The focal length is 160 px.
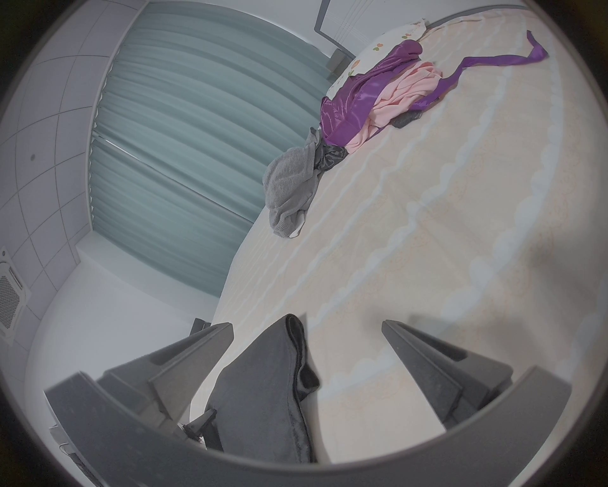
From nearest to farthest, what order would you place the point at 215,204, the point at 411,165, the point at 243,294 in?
1. the point at 411,165
2. the point at 243,294
3. the point at 215,204

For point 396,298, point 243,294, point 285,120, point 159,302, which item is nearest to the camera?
point 396,298

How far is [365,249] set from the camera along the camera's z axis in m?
0.17

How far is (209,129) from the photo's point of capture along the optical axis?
44.35 inches

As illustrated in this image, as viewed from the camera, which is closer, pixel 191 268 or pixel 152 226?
pixel 152 226

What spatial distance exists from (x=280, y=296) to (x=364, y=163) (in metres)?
0.27

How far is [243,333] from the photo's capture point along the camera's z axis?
366 mm

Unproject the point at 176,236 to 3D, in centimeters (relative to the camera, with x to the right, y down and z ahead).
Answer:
(-156.4, -9.6, 170.7)

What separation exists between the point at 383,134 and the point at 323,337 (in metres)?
0.31

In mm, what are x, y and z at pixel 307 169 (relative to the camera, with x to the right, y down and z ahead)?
(11, -183, 383)

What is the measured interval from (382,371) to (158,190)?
2174mm

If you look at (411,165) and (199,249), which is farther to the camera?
(199,249)

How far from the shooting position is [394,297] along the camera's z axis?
115mm

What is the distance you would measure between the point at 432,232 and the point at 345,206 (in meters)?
0.14

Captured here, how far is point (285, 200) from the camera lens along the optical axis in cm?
36.3

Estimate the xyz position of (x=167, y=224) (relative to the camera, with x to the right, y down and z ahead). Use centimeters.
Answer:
(-162.3, -23.0, 160.9)

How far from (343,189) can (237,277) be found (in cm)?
70.0

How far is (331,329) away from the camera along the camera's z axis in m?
0.15

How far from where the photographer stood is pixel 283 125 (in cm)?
119.1

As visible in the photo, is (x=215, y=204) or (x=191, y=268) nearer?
(x=215, y=204)

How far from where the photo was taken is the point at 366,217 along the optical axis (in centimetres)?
18.6

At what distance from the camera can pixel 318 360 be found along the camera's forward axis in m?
0.14

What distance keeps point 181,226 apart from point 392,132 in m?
2.12
